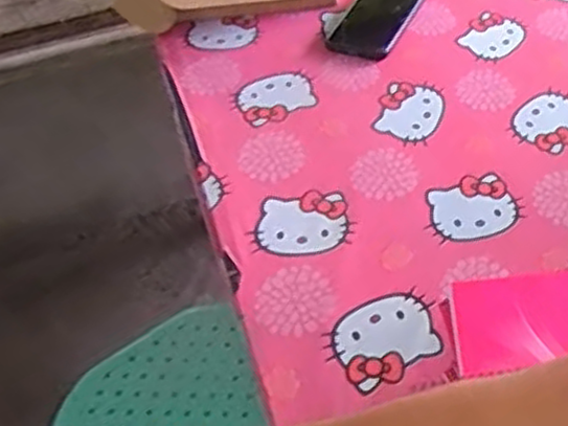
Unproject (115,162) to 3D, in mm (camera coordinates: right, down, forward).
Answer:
(-333, -112, 1686)

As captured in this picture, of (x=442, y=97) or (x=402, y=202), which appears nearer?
(x=402, y=202)

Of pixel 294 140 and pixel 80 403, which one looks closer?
pixel 294 140

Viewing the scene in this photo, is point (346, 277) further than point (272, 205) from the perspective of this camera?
No

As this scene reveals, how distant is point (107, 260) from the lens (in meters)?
1.845

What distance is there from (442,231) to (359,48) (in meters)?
0.294

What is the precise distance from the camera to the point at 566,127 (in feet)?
2.301

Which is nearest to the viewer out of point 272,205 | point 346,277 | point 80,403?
point 346,277

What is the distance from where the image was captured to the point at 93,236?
1.810 meters

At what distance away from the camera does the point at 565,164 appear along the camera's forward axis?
0.667 metres

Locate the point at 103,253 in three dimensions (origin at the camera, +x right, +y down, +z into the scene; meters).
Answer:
(-0.382, 0.084, 1.836)

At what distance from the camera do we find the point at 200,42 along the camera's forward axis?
89.3 centimetres

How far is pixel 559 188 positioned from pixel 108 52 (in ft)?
3.823

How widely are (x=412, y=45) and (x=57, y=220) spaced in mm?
1132

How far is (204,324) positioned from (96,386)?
0.127 metres

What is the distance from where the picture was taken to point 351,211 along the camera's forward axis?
0.681m

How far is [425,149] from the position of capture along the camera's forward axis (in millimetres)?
720

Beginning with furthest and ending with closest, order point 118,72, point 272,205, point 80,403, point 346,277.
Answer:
point 118,72
point 80,403
point 272,205
point 346,277

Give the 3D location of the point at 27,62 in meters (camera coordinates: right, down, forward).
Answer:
(-0.478, -0.302, 1.597)

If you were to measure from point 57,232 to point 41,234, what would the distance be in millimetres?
29

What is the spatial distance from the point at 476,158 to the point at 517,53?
0.597 feet

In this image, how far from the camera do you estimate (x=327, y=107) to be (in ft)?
2.574

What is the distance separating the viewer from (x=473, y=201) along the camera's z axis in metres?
0.661
